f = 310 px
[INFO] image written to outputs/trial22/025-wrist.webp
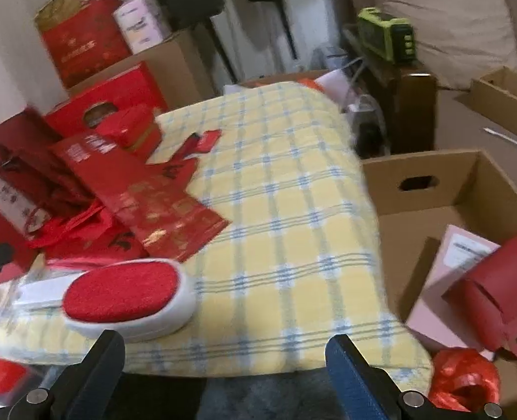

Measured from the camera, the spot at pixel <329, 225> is 21.8 centimetres away.
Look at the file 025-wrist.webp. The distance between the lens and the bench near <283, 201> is 25.2 centimetres.
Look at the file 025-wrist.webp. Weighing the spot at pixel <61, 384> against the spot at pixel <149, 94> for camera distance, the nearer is the spot at pixel <61, 384>.
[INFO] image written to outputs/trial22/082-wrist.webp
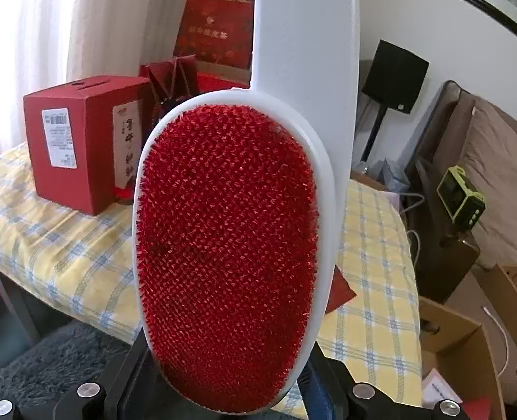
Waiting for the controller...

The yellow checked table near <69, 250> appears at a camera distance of 22.5 centimetres.
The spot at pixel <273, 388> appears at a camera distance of 8.3 centimetres.
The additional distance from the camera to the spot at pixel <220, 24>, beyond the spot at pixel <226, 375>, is 68.4 centimetres.
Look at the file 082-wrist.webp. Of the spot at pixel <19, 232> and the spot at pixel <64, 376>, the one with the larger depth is the spot at pixel <19, 232>.
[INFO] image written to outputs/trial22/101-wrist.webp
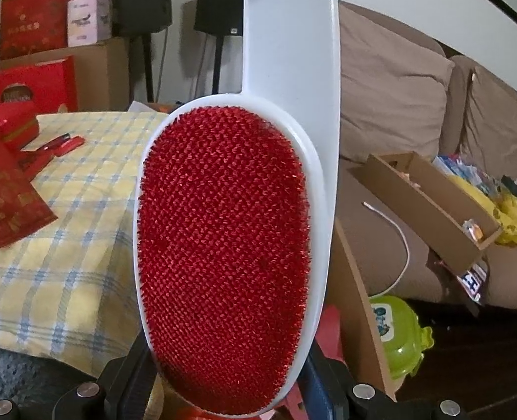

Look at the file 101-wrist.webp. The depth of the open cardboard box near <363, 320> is 32.8 centimetres.
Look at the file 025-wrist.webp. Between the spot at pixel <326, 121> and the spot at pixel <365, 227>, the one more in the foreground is the spot at pixel <365, 227>.
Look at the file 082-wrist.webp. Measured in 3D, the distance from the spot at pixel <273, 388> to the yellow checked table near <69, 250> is 22.1 centimetres.
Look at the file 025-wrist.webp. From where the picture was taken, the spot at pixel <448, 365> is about 20.4 centimetres away.
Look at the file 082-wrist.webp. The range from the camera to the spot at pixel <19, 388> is 13.7 centimetres.
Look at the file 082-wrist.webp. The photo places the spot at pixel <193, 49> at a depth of 81.2 centimetres.
